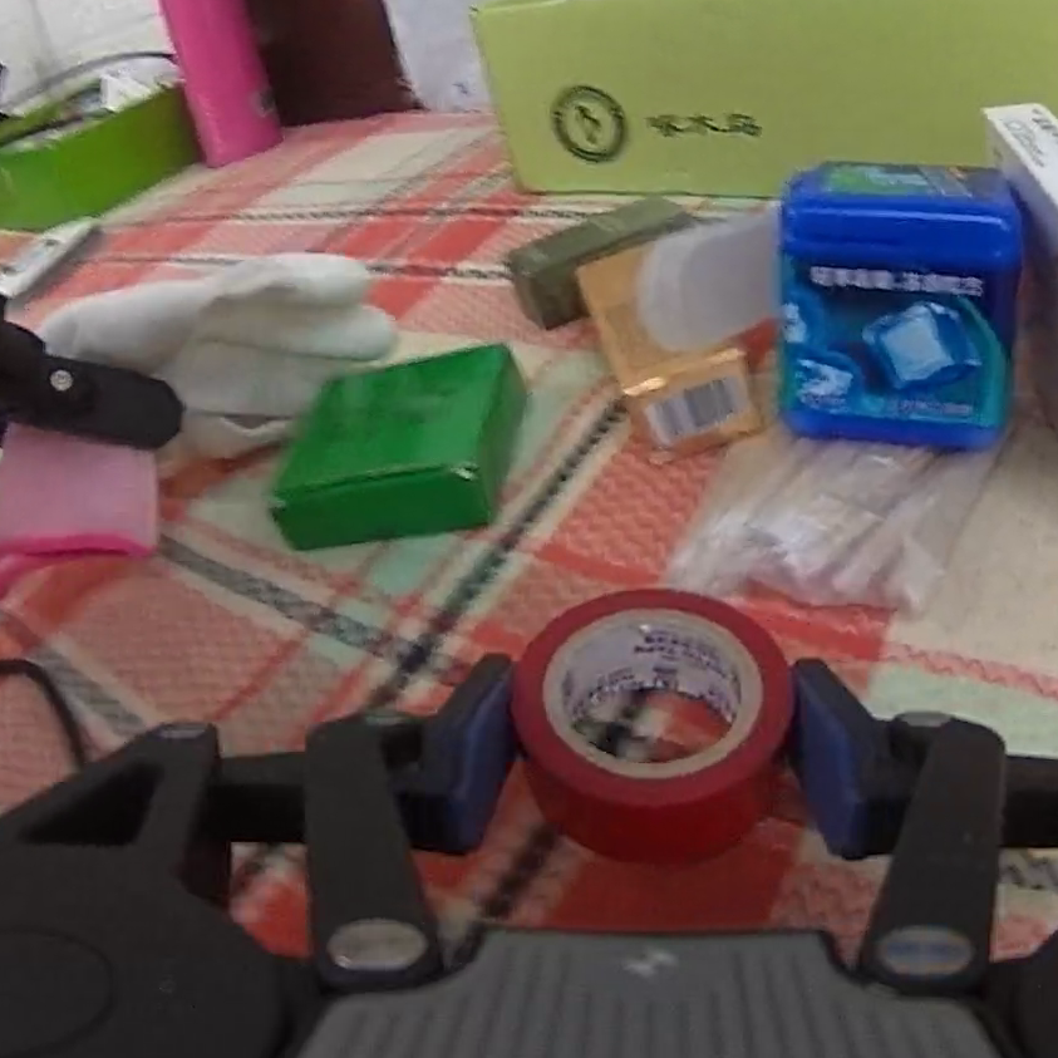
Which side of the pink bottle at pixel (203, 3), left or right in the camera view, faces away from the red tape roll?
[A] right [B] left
[B] left
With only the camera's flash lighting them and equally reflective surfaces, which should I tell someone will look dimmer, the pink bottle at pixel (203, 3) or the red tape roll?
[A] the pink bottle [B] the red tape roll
[A] the pink bottle
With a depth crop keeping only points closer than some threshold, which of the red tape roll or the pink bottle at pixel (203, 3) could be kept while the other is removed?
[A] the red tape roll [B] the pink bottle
[A] the red tape roll
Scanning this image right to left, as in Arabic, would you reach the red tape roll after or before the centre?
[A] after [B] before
[B] before
